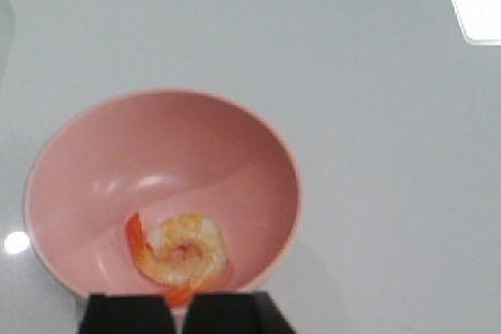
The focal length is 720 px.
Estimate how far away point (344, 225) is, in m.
0.402
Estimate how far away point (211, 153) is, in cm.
40.0
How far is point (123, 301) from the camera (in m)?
0.108
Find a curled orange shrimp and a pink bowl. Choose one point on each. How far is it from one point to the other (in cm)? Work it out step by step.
Curled orange shrimp: pixel (181, 254), depth ~ 37.7 cm
Pink bowl: pixel (162, 155), depth ~ 40.3 cm
Difference in the image plane ~ 5.3 cm
Depth difference = 40.3 - 37.7 = 2.6 cm
Straight-line distance = sqrt(difference in the image plane**2 + depth difference**2) = sqrt(5.3**2 + 2.6**2) = 5.9 cm
